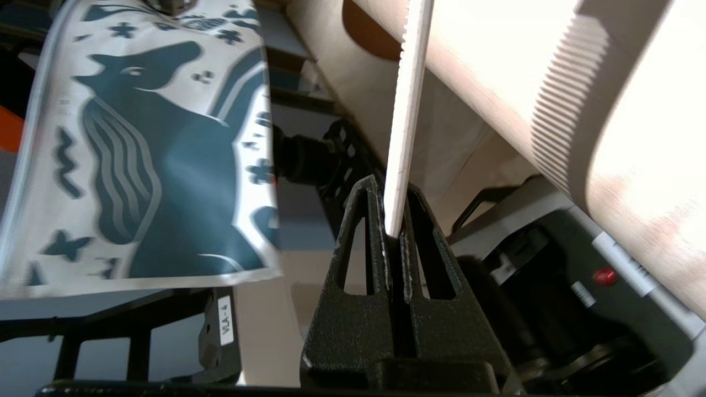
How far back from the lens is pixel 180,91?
About 18.6 cm.
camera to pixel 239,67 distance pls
About 19.5 cm.
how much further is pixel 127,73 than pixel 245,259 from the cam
About 2.4 cm.
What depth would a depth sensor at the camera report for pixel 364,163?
About 60.5 cm.
